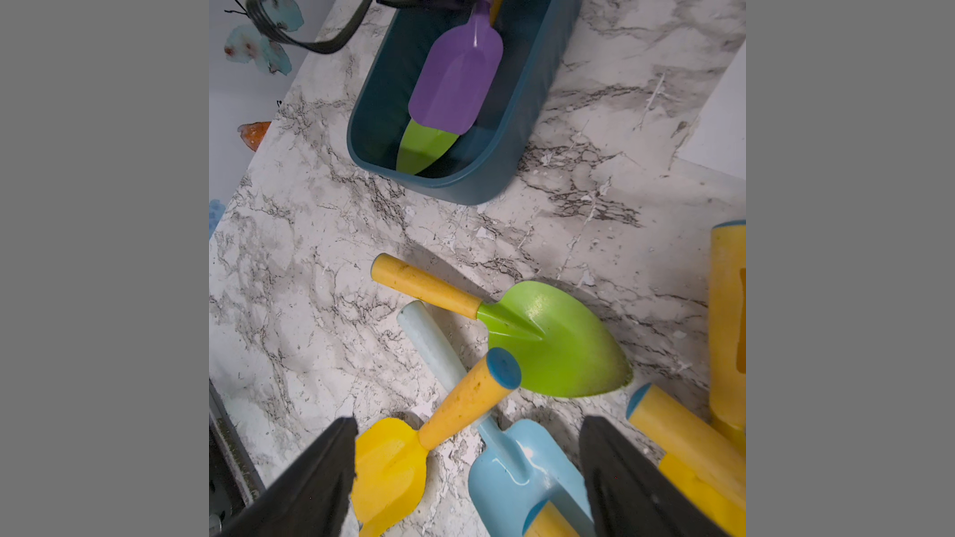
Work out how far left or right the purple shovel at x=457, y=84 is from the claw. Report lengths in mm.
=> 6mm to the left
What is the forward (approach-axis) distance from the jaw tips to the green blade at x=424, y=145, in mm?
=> about 260mm
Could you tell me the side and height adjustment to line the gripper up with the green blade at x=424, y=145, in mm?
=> 39mm to the left; 55mm up
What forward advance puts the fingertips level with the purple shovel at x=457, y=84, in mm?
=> about 282mm
